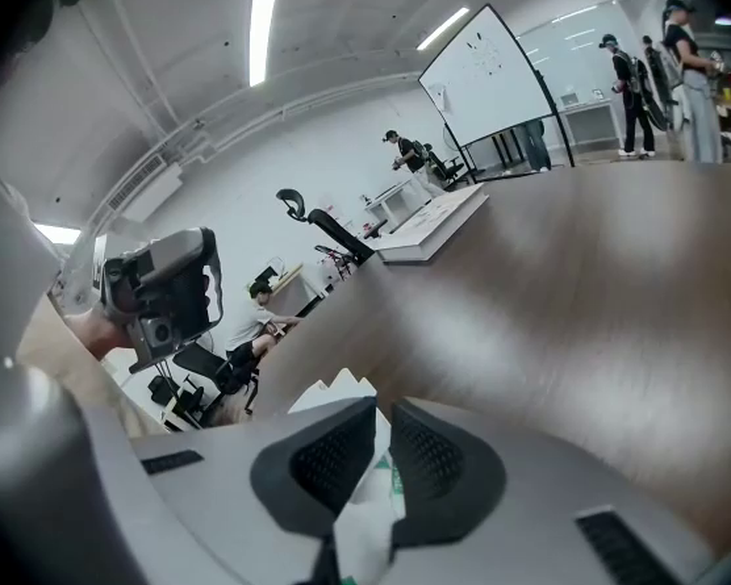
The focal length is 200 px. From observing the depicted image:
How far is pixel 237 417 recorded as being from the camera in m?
2.003

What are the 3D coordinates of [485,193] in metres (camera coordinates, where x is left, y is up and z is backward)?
(-0.309, 0.264, -0.439)

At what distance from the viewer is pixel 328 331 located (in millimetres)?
379

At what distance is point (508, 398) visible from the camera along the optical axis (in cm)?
10.9

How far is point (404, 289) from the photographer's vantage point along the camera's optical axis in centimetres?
32.1

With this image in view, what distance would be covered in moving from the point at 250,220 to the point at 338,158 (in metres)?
1.851

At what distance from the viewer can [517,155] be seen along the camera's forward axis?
299.5 centimetres

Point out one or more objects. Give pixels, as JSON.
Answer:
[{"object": "pack", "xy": [368, 491]}]

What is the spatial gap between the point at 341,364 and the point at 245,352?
74.75 inches

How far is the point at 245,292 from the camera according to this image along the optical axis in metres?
2.920

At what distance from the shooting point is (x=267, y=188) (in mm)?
2865

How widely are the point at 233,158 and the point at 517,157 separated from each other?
208.10 inches

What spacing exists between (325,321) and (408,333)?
0.783ft

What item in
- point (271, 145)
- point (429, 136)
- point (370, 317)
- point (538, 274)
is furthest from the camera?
point (429, 136)

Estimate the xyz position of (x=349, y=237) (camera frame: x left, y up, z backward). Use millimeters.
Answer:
(87, 286, -1018)

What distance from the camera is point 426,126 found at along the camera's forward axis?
382.9 centimetres

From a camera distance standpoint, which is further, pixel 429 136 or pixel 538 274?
pixel 429 136
